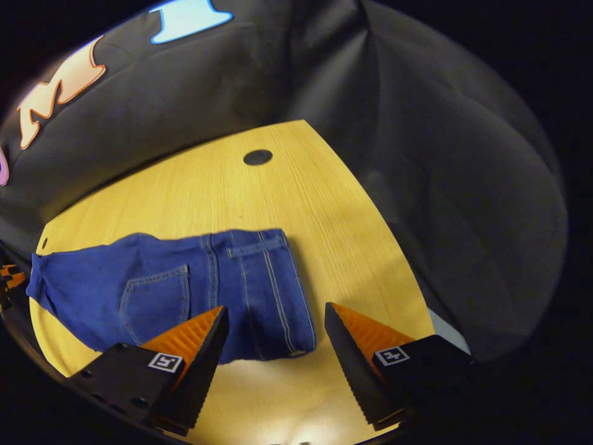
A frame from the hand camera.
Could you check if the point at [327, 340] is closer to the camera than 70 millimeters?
no
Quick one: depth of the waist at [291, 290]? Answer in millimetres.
183 millimeters
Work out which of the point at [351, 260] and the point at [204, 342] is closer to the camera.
the point at [204, 342]
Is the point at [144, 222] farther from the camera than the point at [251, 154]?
no
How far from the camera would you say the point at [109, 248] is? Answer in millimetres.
220 millimeters
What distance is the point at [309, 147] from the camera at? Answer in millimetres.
349 millimeters
